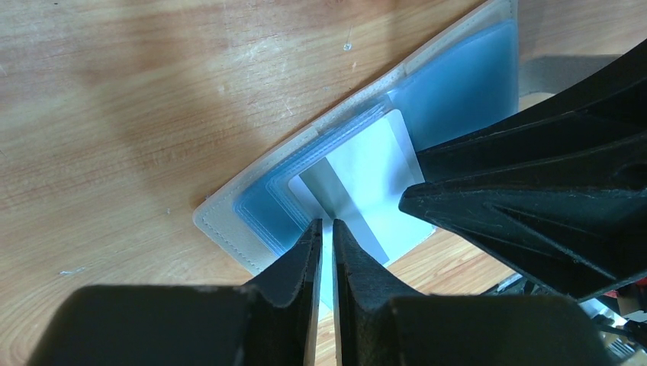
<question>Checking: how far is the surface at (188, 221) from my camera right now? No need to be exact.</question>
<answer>Around 0.13 m</answer>
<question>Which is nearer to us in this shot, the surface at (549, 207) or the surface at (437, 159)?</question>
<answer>The surface at (549, 207)</answer>
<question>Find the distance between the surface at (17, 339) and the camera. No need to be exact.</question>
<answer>Around 0.12 m</answer>
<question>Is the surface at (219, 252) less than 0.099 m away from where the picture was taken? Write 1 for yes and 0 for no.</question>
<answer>0</answer>
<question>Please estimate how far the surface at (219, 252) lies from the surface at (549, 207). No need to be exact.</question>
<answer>Around 0.13 m</answer>
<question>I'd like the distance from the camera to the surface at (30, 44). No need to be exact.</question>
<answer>Around 0.08 m</answer>
